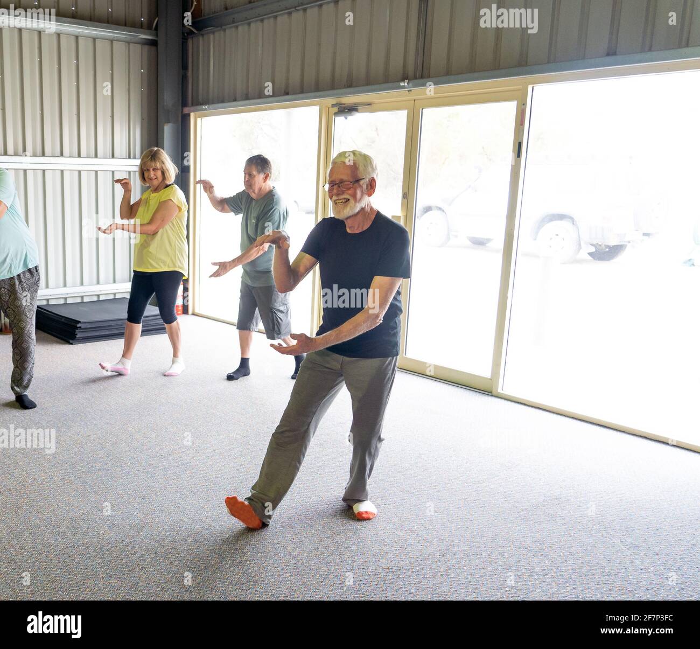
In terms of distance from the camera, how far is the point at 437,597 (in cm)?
242

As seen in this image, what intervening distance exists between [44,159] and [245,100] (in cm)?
208

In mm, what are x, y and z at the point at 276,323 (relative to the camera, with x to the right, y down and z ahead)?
(-551, -4, 4891)

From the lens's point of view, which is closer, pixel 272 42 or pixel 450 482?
pixel 450 482

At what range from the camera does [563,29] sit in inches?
163

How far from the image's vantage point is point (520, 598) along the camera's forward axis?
2436 millimetres

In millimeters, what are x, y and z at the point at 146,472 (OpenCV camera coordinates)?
(-1050, 765, 3367)

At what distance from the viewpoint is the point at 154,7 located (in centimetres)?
696

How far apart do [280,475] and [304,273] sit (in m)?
0.88

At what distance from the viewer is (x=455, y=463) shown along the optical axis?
368cm

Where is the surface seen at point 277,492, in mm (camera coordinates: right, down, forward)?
(-314, 722, 2803)

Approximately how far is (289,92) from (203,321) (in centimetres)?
260

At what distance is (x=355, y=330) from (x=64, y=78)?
18.2 feet

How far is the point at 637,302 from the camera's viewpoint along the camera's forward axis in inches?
252

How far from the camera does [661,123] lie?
223 inches

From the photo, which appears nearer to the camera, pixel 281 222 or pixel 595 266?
pixel 281 222

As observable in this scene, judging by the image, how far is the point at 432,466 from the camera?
11.9ft

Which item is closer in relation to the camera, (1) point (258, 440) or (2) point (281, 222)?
(1) point (258, 440)

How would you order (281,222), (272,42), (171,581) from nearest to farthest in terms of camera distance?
1. (171,581)
2. (281,222)
3. (272,42)

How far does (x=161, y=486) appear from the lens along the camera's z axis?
127 inches

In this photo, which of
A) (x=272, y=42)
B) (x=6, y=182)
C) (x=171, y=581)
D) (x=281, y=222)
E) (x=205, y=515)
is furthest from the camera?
(x=272, y=42)

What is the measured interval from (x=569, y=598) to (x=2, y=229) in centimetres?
355

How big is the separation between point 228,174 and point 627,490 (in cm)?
547
